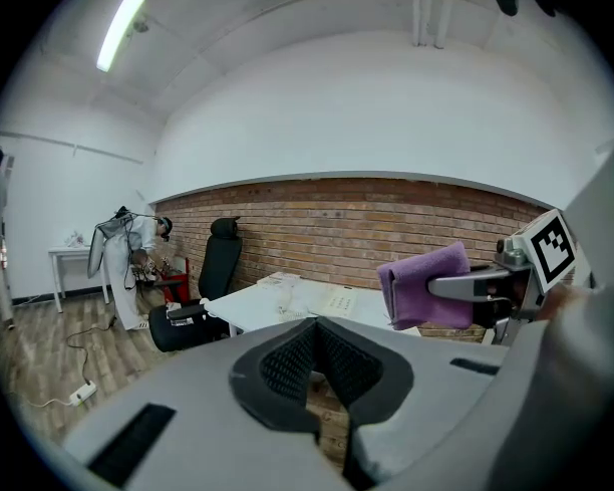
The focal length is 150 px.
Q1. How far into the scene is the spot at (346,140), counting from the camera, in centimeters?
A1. 76.2 centimeters

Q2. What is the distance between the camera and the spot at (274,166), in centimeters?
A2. 93.1 centimeters

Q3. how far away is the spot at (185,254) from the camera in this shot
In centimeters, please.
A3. 156.2 centimeters

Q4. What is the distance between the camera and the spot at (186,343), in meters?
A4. 0.684 meters

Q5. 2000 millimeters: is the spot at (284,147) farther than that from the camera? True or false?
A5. False

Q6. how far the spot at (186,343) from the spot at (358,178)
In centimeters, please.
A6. 148.6 centimeters

